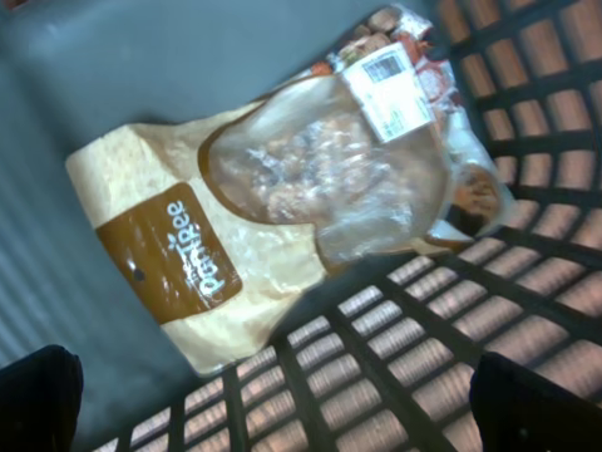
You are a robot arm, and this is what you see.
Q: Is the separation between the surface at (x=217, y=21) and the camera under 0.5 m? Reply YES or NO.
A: YES.
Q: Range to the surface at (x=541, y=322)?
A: About 0.168 m.
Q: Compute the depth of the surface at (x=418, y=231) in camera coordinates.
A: About 0.231 m.
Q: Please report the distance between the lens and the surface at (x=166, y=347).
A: About 0.250 m.
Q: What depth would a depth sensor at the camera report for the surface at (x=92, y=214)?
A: About 0.224 m.
